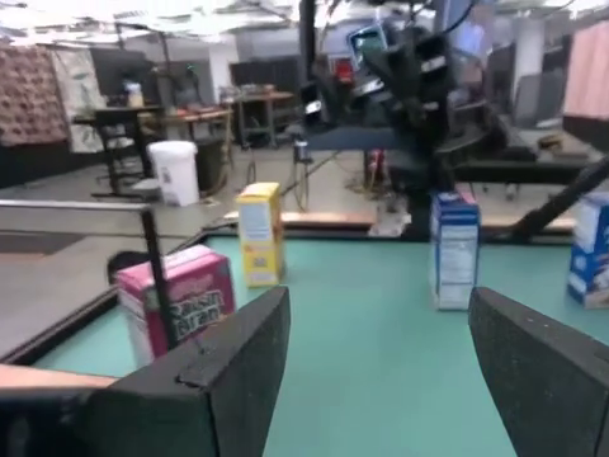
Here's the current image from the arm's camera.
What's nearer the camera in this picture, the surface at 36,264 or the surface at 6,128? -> surface at 36,264
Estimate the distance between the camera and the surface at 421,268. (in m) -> 0.55
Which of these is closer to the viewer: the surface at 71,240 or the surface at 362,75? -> surface at 362,75
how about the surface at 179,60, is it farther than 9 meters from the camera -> No.
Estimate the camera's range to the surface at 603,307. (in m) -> 0.42
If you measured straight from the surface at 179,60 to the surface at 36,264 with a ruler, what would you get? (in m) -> 2.65
